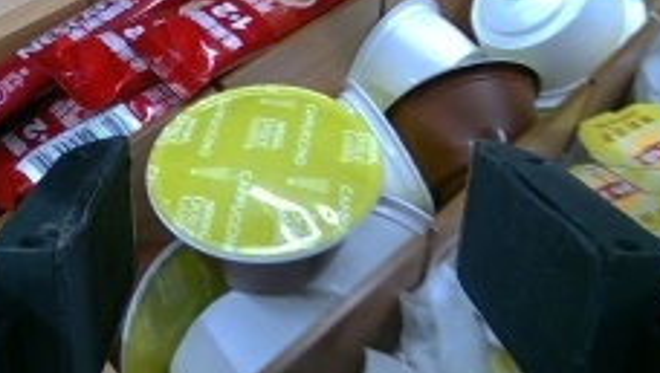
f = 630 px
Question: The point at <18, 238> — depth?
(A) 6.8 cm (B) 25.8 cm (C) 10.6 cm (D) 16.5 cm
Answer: (A) 6.8 cm

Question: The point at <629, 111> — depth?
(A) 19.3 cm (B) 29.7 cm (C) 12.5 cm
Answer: (A) 19.3 cm

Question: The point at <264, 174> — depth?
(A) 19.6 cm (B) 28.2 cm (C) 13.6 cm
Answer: (C) 13.6 cm

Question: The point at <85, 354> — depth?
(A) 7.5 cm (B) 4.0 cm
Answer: (A) 7.5 cm

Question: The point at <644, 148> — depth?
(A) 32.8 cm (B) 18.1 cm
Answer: (B) 18.1 cm

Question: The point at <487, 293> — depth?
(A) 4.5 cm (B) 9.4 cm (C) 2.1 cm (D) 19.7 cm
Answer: (B) 9.4 cm

